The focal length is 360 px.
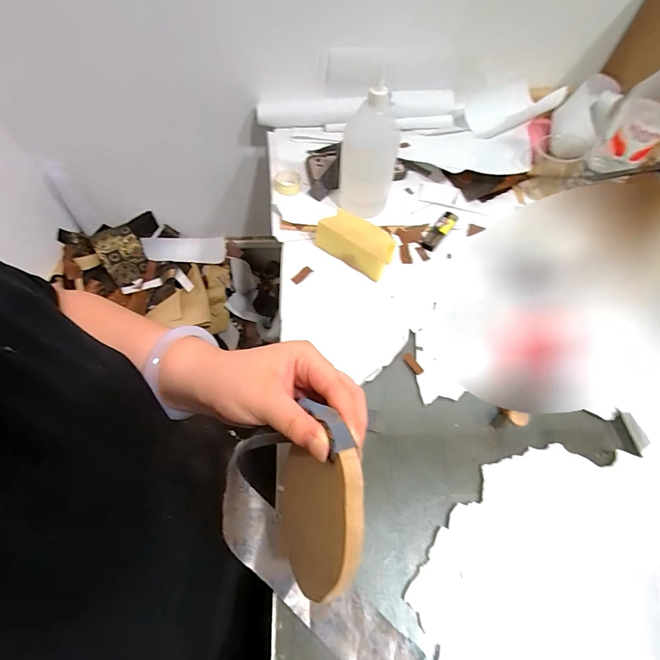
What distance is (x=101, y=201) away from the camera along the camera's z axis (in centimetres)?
87.9

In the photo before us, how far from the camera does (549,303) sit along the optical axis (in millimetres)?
483

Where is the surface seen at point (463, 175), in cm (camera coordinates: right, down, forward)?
(21.7, -25.1, 59.3)

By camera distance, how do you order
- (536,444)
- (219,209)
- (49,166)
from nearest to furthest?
(536,444) < (49,166) < (219,209)

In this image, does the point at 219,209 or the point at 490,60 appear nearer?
the point at 490,60

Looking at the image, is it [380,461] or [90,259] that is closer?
[380,461]

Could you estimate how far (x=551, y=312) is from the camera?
477 millimetres

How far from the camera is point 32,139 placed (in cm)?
74.1

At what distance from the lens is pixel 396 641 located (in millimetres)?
315

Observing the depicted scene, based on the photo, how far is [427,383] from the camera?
0.43 metres

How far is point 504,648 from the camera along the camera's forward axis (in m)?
0.32

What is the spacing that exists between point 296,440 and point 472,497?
0.787ft

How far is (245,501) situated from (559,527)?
1.038 ft

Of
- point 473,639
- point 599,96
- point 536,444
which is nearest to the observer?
point 473,639

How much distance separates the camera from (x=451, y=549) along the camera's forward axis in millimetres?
351

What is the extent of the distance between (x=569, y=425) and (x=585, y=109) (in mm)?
539

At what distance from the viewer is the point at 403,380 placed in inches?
17.27

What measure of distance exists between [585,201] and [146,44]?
0.70m

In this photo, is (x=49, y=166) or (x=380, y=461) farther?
(x=49, y=166)

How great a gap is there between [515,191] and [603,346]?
11.54 inches

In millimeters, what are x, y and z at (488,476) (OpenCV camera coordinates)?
(167, 155, 385)

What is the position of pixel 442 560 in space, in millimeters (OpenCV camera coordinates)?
(107, 219, 347)

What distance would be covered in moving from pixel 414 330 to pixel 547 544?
259 mm
